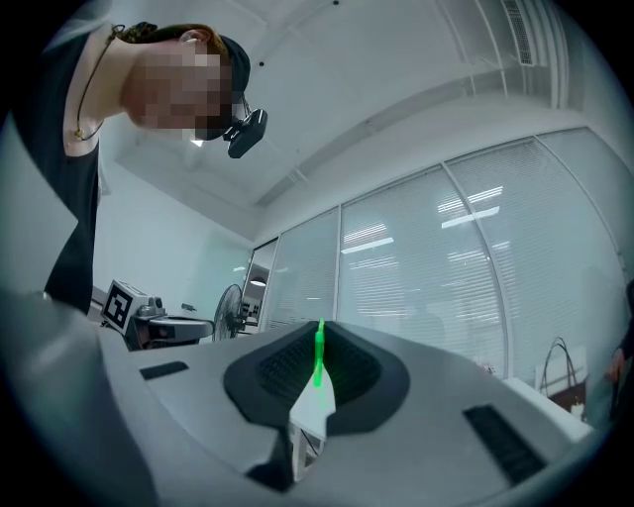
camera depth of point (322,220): 1.677 m
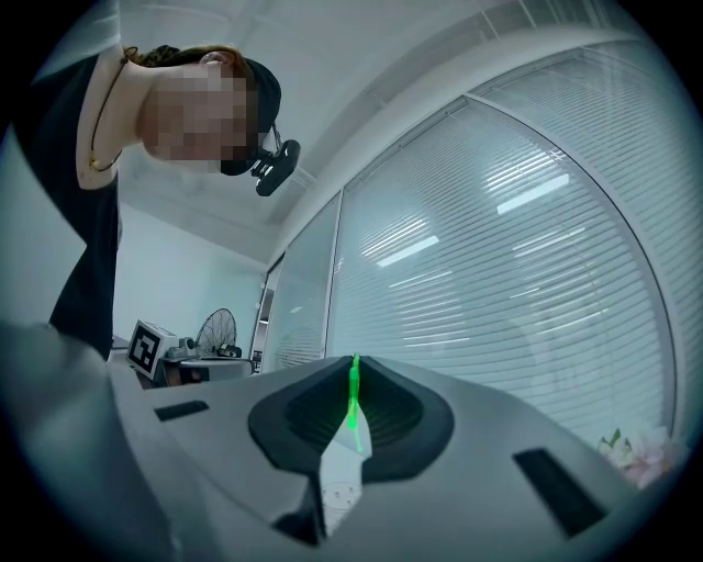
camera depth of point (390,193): 0.777 m
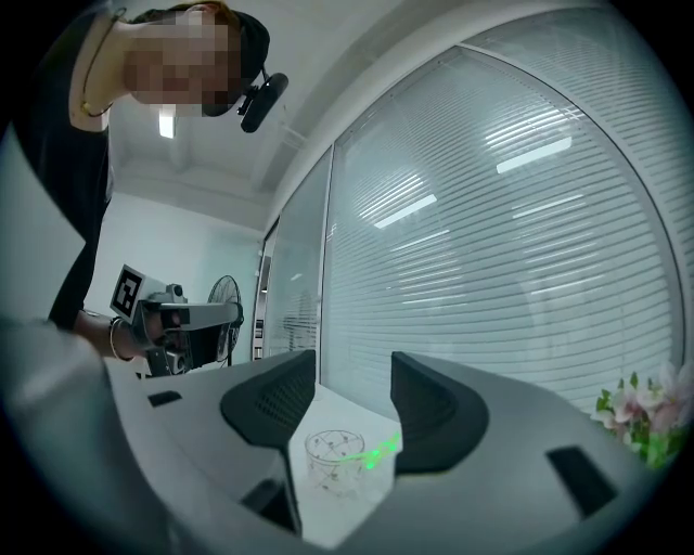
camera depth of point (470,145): 0.342 m
